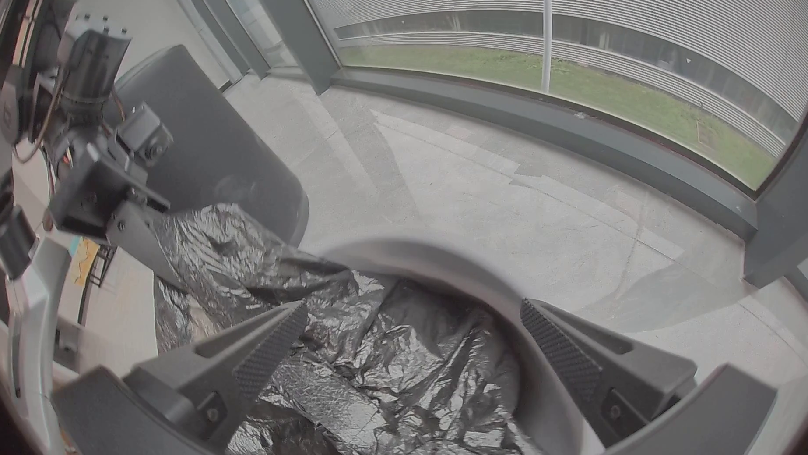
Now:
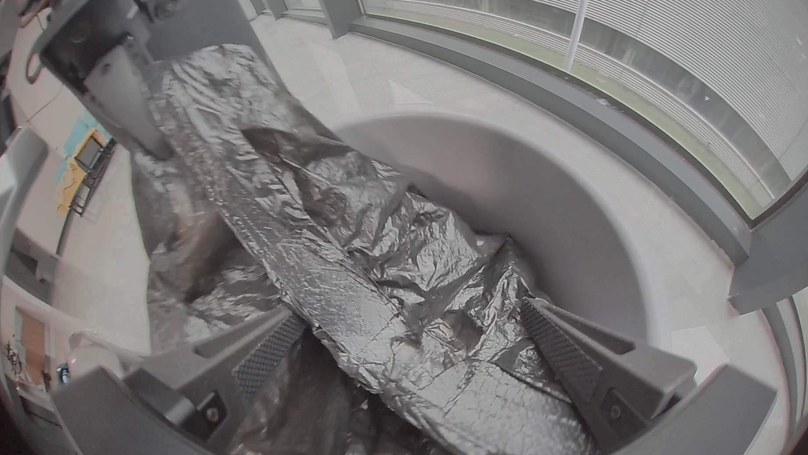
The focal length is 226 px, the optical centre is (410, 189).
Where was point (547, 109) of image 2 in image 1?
[529, 134]
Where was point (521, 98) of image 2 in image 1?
[502, 128]
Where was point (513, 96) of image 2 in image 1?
[494, 128]
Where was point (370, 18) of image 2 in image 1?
[348, 70]
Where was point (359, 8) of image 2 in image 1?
[335, 61]
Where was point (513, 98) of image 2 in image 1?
[494, 130]
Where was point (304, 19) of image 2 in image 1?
[287, 76]
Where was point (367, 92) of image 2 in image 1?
[357, 148]
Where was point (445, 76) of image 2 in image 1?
[427, 119]
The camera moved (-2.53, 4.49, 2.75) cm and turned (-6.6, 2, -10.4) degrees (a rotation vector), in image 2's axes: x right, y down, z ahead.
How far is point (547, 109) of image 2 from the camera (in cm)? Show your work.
Match in image 1: (529, 134)
Lens distortion: too large to triangulate
Depth ≈ 41.7 cm
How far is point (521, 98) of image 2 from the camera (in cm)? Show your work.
Match in image 1: (502, 128)
Lens distortion: too large to triangulate
Depth ≈ 45.0 cm
